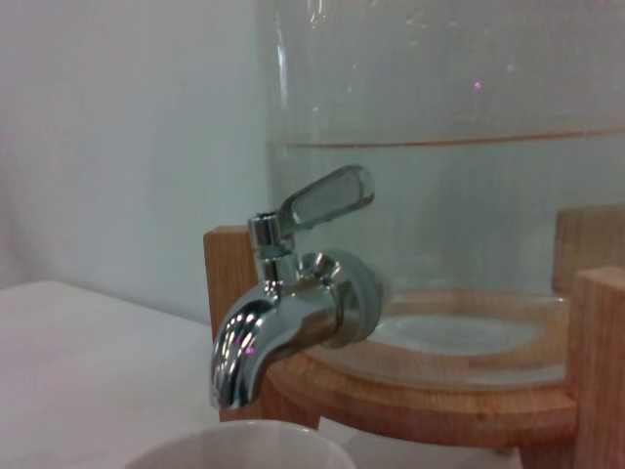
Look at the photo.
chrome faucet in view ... yes
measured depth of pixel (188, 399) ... 43.1 centimetres
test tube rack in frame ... no
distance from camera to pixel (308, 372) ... 21.4 centimetres
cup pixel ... (239, 447)
